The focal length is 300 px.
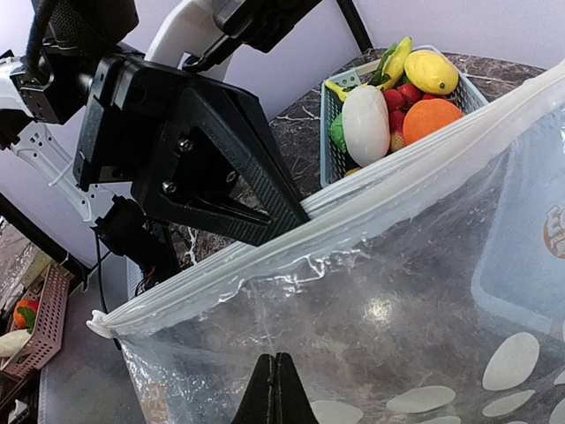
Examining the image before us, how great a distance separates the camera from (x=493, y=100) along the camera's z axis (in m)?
0.368

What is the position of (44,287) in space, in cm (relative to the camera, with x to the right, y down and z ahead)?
(-58.0, 18.9, 59.6)

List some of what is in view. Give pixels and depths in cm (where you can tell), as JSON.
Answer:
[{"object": "zipper", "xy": [353, 212]}, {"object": "food", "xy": [365, 124], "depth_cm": 31.7}]

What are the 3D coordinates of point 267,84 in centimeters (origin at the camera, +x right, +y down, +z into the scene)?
(-1.7, -31.7, 70.3)

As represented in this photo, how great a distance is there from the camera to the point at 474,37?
17.93 inches

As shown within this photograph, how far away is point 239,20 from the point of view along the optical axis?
0.110 meters

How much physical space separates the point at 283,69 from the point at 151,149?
2.209ft

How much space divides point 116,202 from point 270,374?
1.480 feet

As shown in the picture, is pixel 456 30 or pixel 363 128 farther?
pixel 456 30

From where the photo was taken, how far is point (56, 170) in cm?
36.9

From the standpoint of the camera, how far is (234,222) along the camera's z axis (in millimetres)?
122

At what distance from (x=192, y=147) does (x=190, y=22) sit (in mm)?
62

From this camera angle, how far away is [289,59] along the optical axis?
0.704 m

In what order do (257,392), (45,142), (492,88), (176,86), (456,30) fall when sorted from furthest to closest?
1. (456,30)
2. (492,88)
3. (45,142)
4. (176,86)
5. (257,392)

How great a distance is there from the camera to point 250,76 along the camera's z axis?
2.216 ft

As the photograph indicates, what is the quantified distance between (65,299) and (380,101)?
2.755 ft

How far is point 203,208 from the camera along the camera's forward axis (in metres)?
0.127
